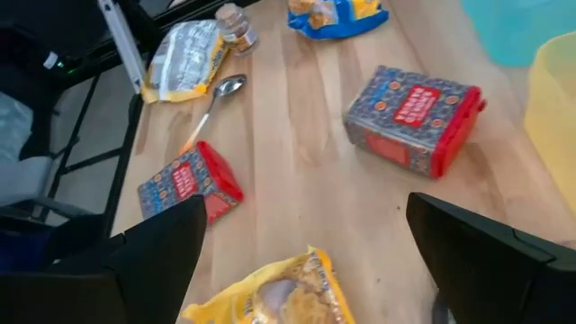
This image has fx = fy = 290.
Left or right: where is the red spice tin seen at 410,116 relative to the jaws?

Right

Left or right: where is the small spice jar relative to the jaws?

Left

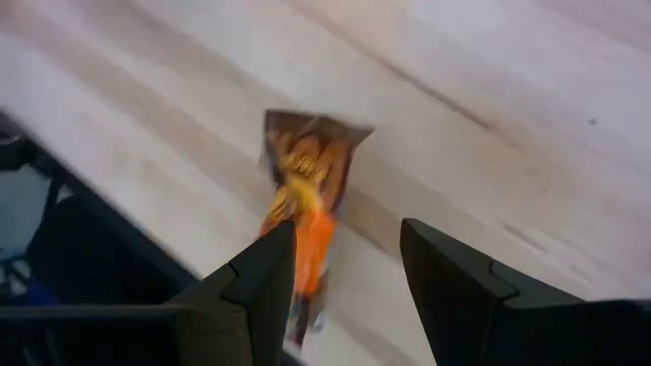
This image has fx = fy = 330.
Left or right: where is the packet relative to the jaws?

Left

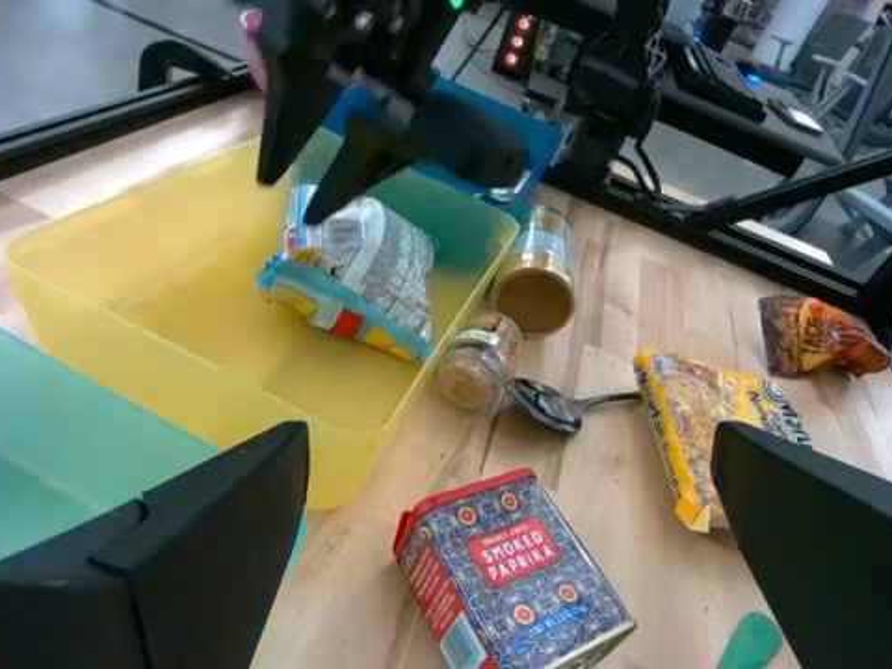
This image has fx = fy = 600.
Left or right: where is the yellow bin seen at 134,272 relative to the jaws?

Left

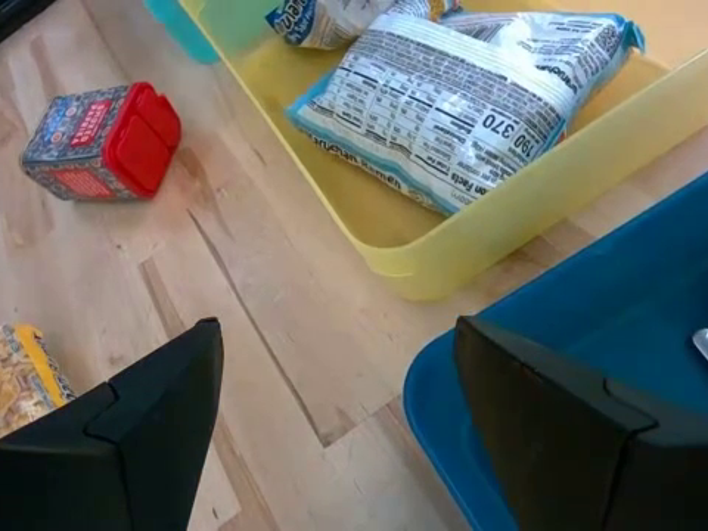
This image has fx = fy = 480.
Left or right: where is the blue tray seen at 617,307 relative to the jaws?

Right

